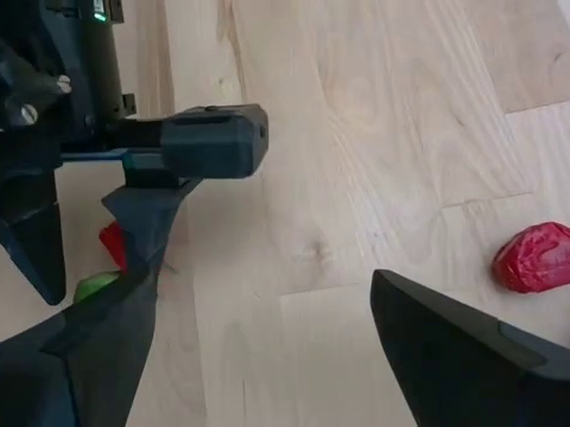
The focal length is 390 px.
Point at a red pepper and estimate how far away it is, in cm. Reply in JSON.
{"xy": [544, 260], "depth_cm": 17.1}
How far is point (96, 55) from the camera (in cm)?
15.3
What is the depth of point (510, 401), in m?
0.062
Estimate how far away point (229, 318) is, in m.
0.210
